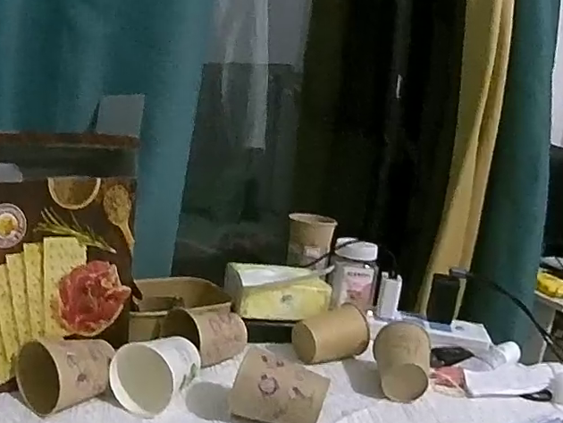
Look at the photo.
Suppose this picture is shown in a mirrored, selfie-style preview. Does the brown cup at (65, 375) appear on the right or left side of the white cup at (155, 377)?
Right.
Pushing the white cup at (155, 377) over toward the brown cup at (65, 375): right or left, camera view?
Left.
